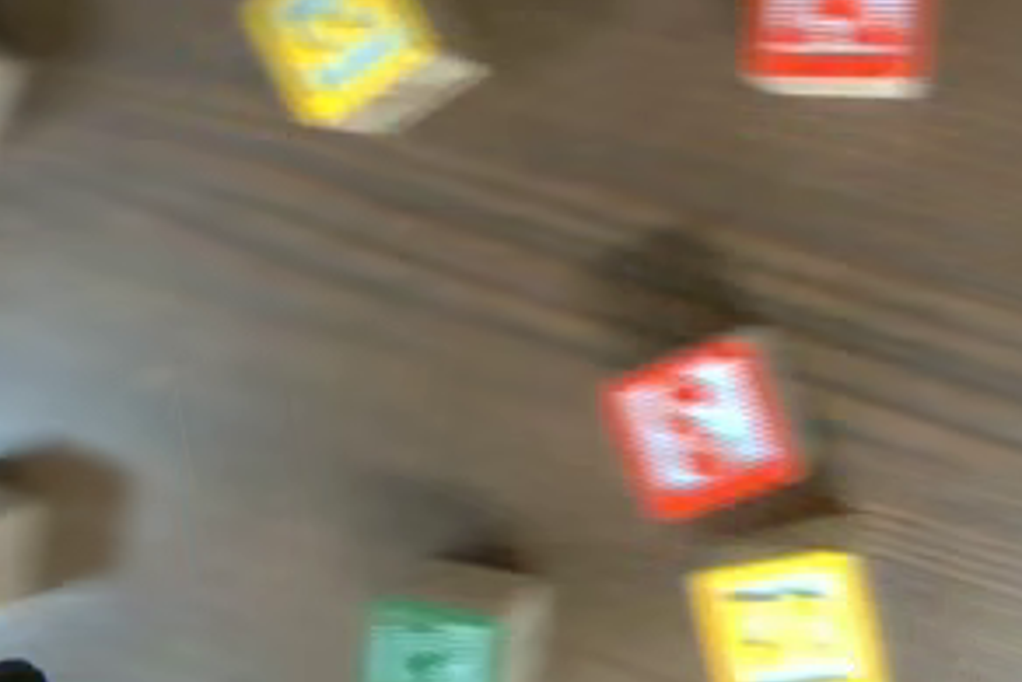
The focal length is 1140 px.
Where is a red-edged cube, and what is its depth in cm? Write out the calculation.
Location: (705, 424)
Endpoints: (623, 456), (789, 401)
Apparent span = √((789 - 623)² + (456 - 401)²) = 175 px
True span ≈ 3.5 cm
Depth = focal length · true span / apparent span = 1140 · 3.5 / 175 = 22.8 cm
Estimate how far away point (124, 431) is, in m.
0.297
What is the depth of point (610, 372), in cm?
26.1
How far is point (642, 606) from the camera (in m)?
0.265
